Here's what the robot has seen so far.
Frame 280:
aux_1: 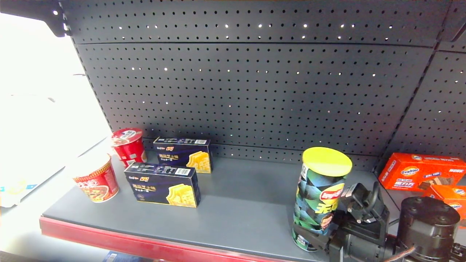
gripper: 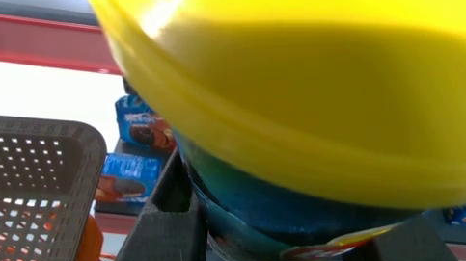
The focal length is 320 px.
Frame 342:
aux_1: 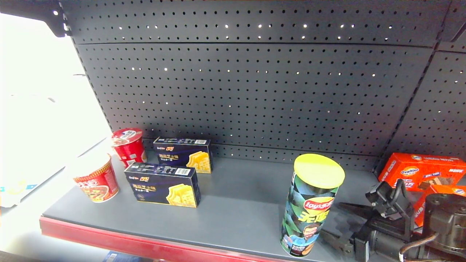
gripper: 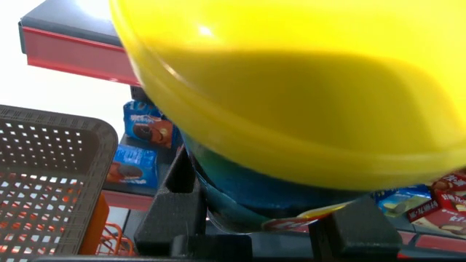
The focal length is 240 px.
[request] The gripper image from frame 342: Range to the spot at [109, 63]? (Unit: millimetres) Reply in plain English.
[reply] The spot at [109, 63] appears at a camera distance of 253 millimeters.
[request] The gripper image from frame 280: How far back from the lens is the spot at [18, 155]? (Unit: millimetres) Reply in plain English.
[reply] Looking through the camera, the spot at [18, 155] is about 272 millimeters away.
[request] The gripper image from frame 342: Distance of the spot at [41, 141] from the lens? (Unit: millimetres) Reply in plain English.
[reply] Seen from the camera, the spot at [41, 141] lies at a depth of 247 millimeters.
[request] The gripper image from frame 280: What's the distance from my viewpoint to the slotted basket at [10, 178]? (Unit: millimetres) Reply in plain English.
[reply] The slotted basket at [10, 178] sits 285 millimeters from the camera.
